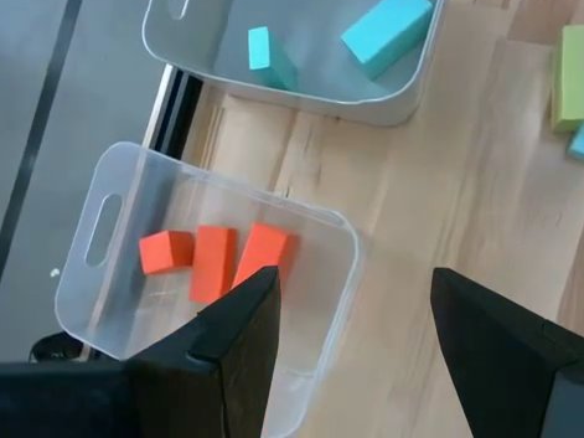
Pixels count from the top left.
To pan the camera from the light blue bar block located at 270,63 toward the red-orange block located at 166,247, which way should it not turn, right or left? right
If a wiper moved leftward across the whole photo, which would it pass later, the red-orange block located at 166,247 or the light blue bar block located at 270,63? the red-orange block
